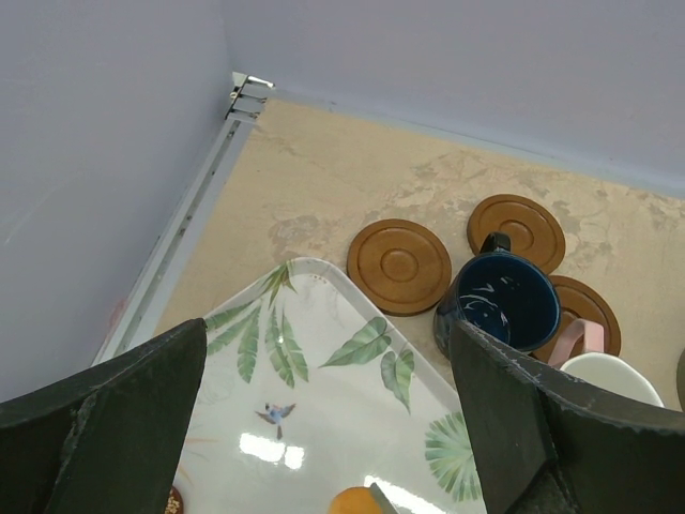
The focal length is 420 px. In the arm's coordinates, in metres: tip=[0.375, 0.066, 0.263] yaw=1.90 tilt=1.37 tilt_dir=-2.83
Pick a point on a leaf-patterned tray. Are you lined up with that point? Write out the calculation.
Leaf-patterned tray: at (319, 404)
Where the gripper would land if it went straight down: (314, 429)
Error right in the image ~ 0.004 m
Error up in the image ~ 0.021 m
Image right, in the arm's axes = (cos(yaw), sin(yaw)) = (cos(1.90), sin(1.90)) = (-0.323, 0.946)
Image up, in the arm's axes = (-sin(yaw), cos(yaw)) = (-0.946, -0.323)
Move = error right * image right + error up * image up = 0.004 * (-0.323, 0.946) + 0.021 * (-0.946, -0.323) = (-0.021, -0.003) m
Goal = tip + move = (0.375, 0.066) + (-0.021, -0.003) = (0.354, 0.063) m
Length of the move = sqrt((-0.021)**2 + (-0.003)**2) = 0.021 m
Lined up (within 0.02 m)? 0.021 >= 0.02, so no
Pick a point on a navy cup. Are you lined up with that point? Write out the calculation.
Navy cup: at (500, 293)
Where the gripper would land if it went straight down: (314, 429)
Error right in the image ~ 0.169 m
Error up in the image ~ 0.114 m
Image right, in the arm's axes = (cos(yaw), sin(yaw)) = (cos(1.90), sin(1.90)) = (-0.323, 0.946)
Image up, in the arm's axes = (-sin(yaw), cos(yaw)) = (-0.946, -0.323)
Move = error right * image right + error up * image up = 0.169 * (-0.323, 0.946) + 0.114 * (-0.946, -0.323) = (-0.162, 0.123) m
Goal = tip + move = (0.375, 0.066) + (-0.162, 0.123) = (0.213, 0.189) m
Length of the move = sqrt((-0.162)**2 + 0.123**2) = 0.203 m
Lined up (within 0.02 m)? 0.203 >= 0.02, so no
